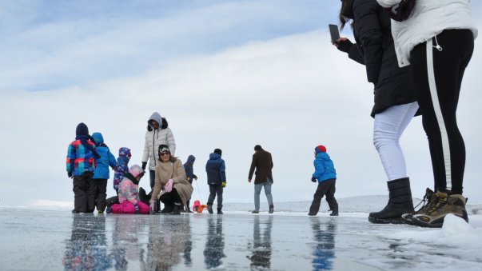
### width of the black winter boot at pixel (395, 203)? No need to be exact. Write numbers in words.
Eleven centimetres.

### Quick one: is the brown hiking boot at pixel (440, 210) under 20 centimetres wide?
Yep.

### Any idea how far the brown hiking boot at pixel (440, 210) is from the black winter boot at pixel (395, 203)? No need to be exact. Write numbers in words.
Fifty centimetres.

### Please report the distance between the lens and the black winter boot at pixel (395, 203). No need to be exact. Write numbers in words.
Two hundred eighty-eight centimetres.

